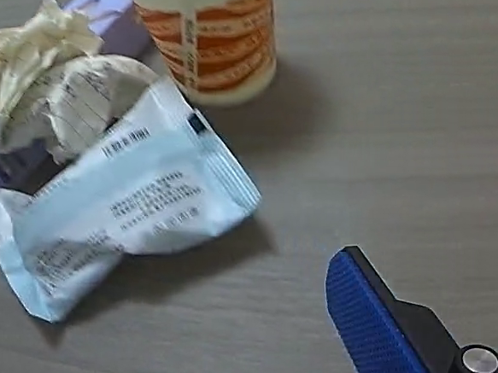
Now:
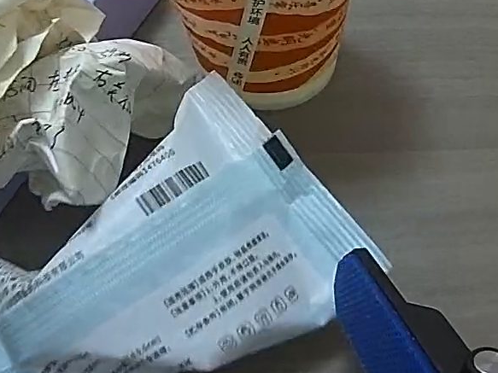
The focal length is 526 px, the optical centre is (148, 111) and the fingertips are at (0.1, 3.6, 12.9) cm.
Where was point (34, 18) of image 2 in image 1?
[54, 40]
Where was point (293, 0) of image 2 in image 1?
[212, 26]
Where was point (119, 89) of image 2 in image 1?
[101, 84]
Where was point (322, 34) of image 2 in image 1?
[244, 50]
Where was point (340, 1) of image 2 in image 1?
[254, 26]
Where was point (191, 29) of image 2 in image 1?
[160, 49]
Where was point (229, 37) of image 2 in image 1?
[178, 53]
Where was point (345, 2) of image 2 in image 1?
[262, 27]
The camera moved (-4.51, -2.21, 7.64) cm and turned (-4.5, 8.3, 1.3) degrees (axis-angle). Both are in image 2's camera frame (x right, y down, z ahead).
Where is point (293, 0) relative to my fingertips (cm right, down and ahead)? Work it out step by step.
In image 1: (212, 26)
Lens distortion: small
With the camera's turn undone = (212, 26) rotated by (4.5, -8.3, -1.3) degrees = (133, -17)
Shift in x = 133 - 293 = -160 px
Pixels from centre = 133 - 148 = -15 px
Depth = (focal length × move right - pixels from centre × move ahead) / shift = (526 × (-4.51) - (-15) × 7.64) / (-160) = (-2372.26 - (-114.6)) / (-160) = -2257.66 / (-160) = 14.1 cm
Right of the camera ≈ 4.0 cm
Down from the camera ≈ -3.1 cm
Offset = (right, down, depth) - fingertips = (4.0, -3.1, 14.1) - (0.1, 3.6, 12.9) = (3.9, -6.7, 1.2) cm
Between the fingers? no
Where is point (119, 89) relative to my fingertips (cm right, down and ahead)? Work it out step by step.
In image 1: (101, 84)
Lens distortion: small
With the camera's turn undone = (101, 84) rotated by (4.5, -8.3, -1.3) degrees = (21, 43)
Shift in x = 21 - 119 = -98 px
Pixels from centre = 21 - 148 = -127 px
Depth = (focal length × move right - pixels from centre × move ahead) / shift = (526 × (-4.51) - (-127) × 7.64) / (-98) = (-2372.26 - (-970.28)) / (-98) = -1401.98 / (-98) = 14.3 cm
Right of the camera = (x - centre x) × depth / focal length = (119 - 148) × 14.3 / 526 = -0.8 cm
Down from the camera = (y - centre y) × depth / focal length = (89 - 111) × 14.3 / 526 = -0.6 cm
Offset = (right, down, depth) - fingertips = (-0.8, -0.6, 14.3) - (0.1, 3.6, 12.9) = (-0.9, -4.2, 1.4) cm
Between the fingers? no
